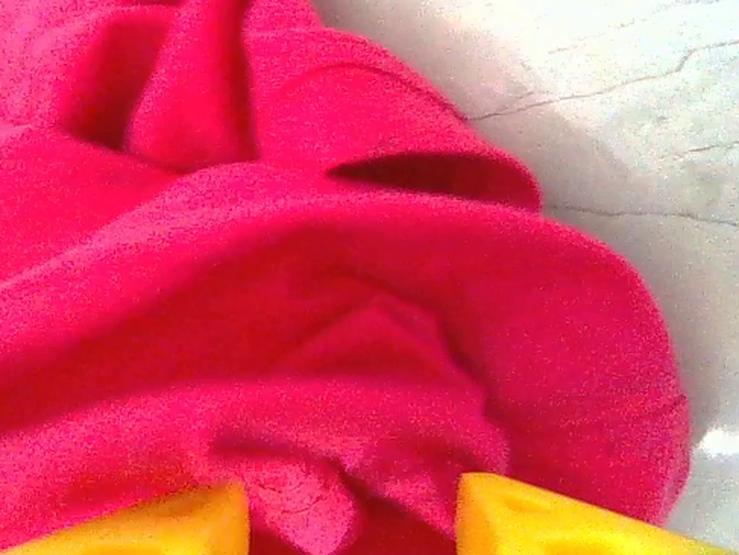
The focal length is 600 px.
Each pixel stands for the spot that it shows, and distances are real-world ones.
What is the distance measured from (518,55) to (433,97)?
0.068 ft

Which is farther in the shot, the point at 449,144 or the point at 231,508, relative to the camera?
the point at 449,144

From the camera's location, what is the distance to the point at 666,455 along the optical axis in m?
0.113

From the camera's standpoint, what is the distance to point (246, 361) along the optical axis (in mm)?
95

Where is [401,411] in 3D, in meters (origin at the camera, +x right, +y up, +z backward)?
(0.005, -0.022, -0.097)

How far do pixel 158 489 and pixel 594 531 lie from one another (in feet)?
0.189

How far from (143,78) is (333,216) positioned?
9.4 centimetres

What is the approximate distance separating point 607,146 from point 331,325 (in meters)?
0.067

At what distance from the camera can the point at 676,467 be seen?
116 millimetres

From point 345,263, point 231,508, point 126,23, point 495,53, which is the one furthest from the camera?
point 126,23

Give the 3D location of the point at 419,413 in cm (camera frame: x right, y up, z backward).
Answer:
(0.8, -2.2, -9.8)

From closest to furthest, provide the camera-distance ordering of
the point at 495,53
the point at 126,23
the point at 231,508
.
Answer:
the point at 231,508 < the point at 495,53 < the point at 126,23

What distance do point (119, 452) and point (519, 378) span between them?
7.2cm

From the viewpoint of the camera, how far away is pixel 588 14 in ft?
0.382

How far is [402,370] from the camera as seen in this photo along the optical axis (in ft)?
0.345

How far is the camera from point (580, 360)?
11.4 cm

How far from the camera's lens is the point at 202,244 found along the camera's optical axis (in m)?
0.090

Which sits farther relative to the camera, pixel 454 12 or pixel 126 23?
pixel 126 23

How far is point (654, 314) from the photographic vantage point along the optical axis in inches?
4.49

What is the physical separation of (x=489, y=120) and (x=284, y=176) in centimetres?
5.0

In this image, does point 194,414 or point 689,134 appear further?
point 689,134

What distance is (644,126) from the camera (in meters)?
0.116

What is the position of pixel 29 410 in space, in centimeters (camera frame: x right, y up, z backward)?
(-4.9, -1.9, -8.3)
